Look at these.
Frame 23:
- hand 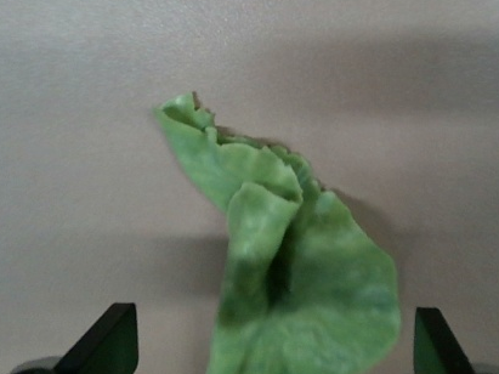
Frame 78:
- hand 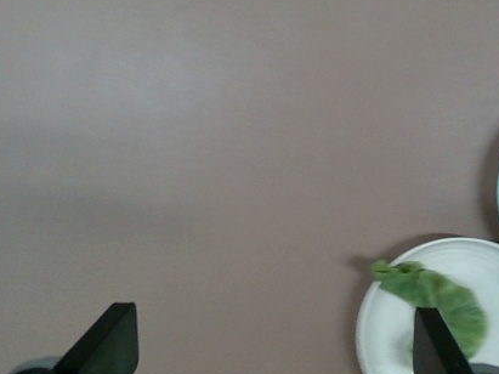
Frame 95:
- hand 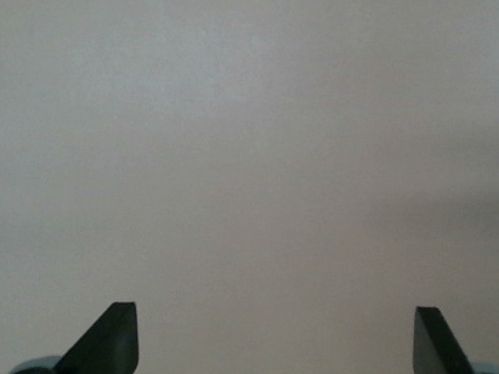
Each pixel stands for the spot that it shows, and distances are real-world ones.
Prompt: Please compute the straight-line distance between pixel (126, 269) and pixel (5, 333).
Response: Approximately 209 mm

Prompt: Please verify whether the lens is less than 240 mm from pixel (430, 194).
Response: Nope

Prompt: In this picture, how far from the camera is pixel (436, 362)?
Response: Approximately 122 mm

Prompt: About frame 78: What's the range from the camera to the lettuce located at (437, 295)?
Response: Approximately 445 mm

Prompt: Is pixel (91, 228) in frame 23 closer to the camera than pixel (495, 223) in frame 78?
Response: Yep

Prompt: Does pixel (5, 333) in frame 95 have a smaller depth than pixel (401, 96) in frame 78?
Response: Nope

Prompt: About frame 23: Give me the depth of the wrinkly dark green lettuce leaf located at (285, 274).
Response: Approximately 194 mm

